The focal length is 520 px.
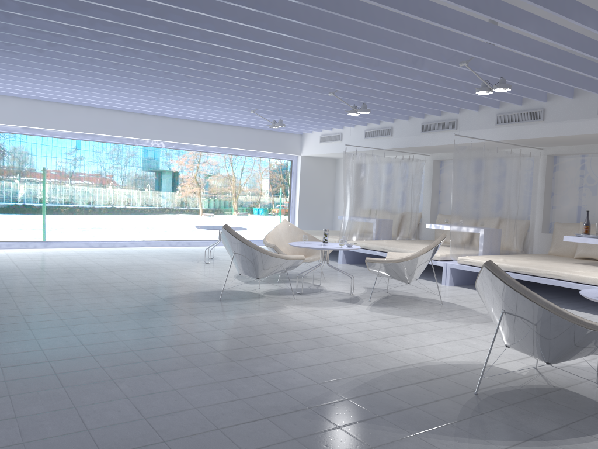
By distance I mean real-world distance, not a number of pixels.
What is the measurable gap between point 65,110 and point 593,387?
8.47 m

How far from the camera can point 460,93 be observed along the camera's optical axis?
270 inches

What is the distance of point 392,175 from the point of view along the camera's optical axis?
9.19 metres

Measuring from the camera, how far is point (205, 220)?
12.2m

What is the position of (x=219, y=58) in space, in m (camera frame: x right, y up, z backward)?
(-0.87, 1.80, -5.64)

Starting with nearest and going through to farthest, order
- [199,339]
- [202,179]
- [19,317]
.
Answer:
1. [199,339]
2. [19,317]
3. [202,179]

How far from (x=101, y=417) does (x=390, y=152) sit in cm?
814

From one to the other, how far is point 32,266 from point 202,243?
398 cm

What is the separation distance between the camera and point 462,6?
365 centimetres

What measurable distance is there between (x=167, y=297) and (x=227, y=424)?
9.83ft

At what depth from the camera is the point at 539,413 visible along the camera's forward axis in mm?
2679

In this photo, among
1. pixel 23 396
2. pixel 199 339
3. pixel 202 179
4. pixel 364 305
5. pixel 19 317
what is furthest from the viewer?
pixel 202 179

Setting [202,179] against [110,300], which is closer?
[110,300]

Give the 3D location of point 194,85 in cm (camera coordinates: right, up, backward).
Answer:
(-140, 187, -697)

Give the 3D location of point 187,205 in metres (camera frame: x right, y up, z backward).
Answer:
(-2.57, 0.44, -11.88)

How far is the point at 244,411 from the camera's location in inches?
99.8

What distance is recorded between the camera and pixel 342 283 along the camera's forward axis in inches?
258

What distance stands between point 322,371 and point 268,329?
40.4 inches

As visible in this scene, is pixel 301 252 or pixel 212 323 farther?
pixel 301 252

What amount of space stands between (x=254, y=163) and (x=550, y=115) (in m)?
7.48

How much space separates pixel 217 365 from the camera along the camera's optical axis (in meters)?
3.19

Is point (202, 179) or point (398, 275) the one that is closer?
point (398, 275)

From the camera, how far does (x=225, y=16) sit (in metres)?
4.14
